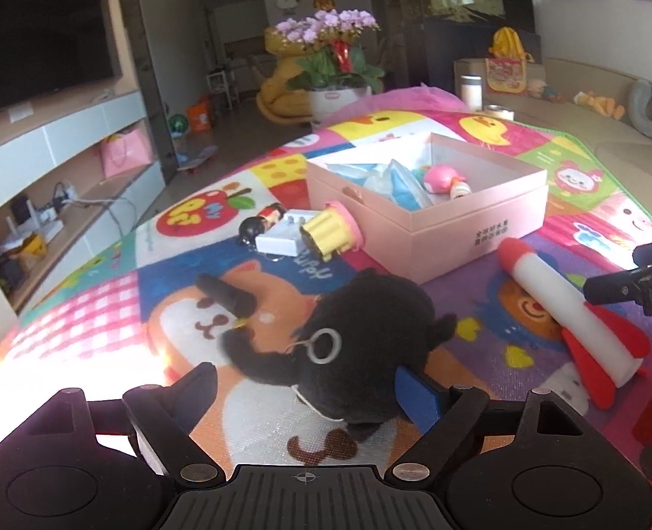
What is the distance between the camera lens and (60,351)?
262mm

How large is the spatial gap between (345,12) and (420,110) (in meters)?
0.722

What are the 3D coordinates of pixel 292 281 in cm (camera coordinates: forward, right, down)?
(32.4, -3.1, 1.4)

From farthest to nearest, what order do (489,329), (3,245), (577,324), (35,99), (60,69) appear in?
1. (60,69)
2. (35,99)
3. (3,245)
4. (489,329)
5. (577,324)

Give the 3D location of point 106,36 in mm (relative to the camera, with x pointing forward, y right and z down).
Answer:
(1654, -1379, -1513)

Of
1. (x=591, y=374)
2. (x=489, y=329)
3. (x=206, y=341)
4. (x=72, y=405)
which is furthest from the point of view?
(x=206, y=341)

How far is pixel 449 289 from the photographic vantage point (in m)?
0.288

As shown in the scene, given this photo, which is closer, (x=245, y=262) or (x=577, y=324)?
(x=577, y=324)

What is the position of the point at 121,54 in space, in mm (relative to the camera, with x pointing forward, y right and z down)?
(1808, -1328, -1429)

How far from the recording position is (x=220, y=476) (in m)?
0.058

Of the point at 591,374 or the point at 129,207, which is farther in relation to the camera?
the point at 129,207

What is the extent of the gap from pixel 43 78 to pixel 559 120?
2.358 m

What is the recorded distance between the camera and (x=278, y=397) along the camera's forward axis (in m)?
0.218

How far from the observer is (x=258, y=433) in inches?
7.72

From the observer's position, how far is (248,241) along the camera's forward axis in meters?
0.373

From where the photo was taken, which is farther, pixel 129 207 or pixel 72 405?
pixel 129 207

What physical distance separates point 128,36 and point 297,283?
8.720 ft

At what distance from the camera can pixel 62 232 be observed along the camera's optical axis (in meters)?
1.304

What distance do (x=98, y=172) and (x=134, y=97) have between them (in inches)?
21.82

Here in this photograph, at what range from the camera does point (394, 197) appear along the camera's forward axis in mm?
328

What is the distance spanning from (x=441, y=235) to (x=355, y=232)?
0.257 ft

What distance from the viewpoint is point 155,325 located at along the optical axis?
0.288 m

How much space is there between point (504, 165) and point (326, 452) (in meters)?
0.357
